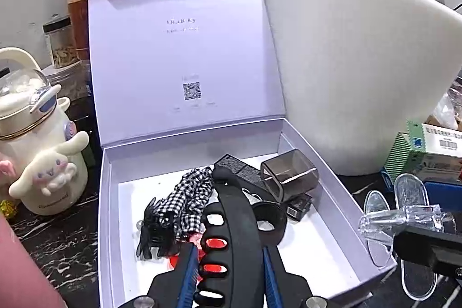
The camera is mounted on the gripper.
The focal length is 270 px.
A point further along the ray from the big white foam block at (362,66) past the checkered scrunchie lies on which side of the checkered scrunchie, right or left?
Left.
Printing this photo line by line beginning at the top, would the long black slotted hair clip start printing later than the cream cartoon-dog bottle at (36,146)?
Yes.
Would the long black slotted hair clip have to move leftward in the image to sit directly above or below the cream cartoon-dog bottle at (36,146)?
Yes.
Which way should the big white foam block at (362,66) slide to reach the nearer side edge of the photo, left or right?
Right.
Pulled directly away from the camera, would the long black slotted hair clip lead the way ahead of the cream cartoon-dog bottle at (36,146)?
No.
